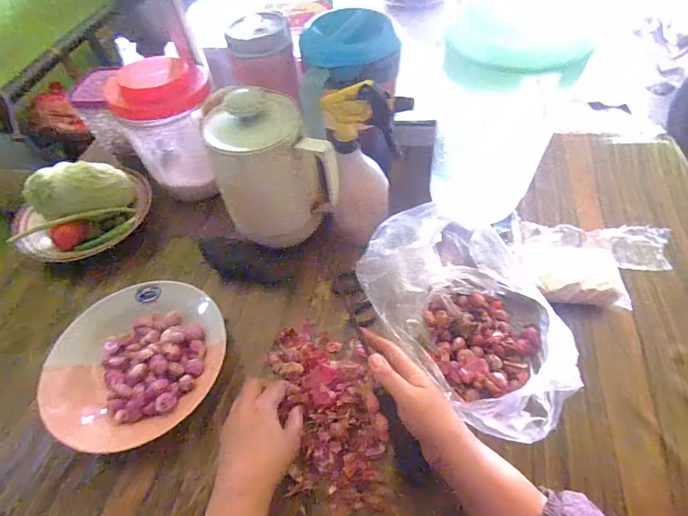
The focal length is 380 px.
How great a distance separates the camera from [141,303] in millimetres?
508

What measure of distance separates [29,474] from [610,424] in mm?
634

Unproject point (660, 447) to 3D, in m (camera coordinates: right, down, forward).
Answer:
(0.329, 0.198, 0.400)

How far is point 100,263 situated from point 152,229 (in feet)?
0.299

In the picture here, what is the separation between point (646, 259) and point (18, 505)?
31.08 inches

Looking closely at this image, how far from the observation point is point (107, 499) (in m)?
0.386

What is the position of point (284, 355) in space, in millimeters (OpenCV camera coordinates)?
(-73, 119, 469)

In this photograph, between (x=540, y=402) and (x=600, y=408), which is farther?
(x=600, y=408)

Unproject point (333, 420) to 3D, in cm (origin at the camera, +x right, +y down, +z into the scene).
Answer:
(-1.2, 17.7, 41.8)

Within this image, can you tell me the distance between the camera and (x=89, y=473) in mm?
401

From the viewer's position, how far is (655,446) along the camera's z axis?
1.317 feet

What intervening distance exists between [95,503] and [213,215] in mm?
410

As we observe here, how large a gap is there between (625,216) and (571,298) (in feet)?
0.670

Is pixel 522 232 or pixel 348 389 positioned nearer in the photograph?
pixel 348 389

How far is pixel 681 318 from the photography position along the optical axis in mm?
470

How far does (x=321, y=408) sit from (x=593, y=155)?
0.585 m

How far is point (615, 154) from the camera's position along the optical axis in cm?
62.7

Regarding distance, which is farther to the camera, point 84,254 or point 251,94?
point 84,254

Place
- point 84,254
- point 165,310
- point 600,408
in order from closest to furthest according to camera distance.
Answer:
point 600,408, point 165,310, point 84,254

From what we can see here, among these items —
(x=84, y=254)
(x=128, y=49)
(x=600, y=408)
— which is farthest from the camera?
(x=128, y=49)

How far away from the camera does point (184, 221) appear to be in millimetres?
641

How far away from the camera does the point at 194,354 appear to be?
45.7 cm

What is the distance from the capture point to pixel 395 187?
0.601 m
